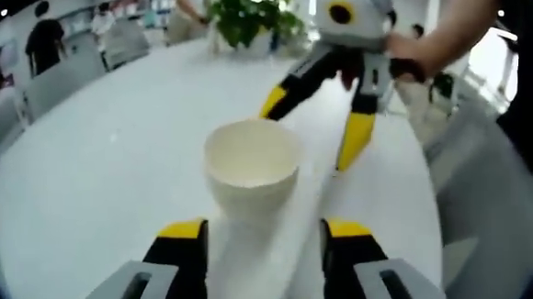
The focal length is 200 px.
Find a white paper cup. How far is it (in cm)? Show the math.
Location: (252, 155)
Opposite edges: (206, 170), (298, 170)
Apparent size = 298 - 206 = 92 px
Physical size: about 6.1 cm
Depth = focal length * physical size / apparent size = 200 * 6.1 / 92 = 13.3 cm
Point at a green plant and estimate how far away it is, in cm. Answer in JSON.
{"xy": [242, 16], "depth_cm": 60.6}
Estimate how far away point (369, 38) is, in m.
0.158
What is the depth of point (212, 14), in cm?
65.1
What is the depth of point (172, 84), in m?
0.546
